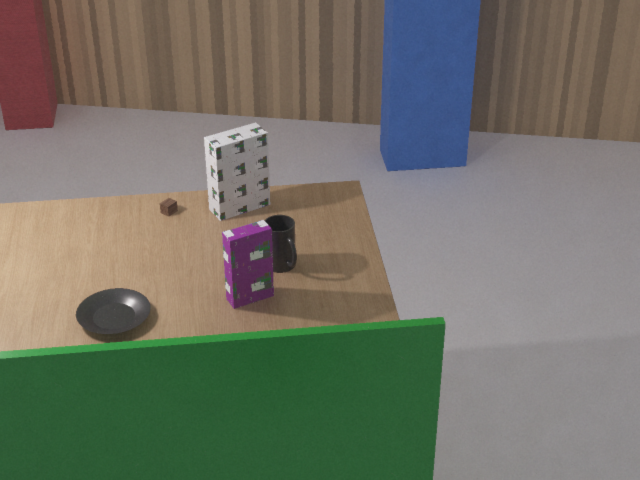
Relative to the camera, the box at (237,171) sits at a depth of 2.6 meters.
In the real scene, the plate at (113,311) and the mug at (283,242) are separated by 0.4 meters, point to point.
The camera is separated from the spot at pixel (207,129) by 5.0 meters.
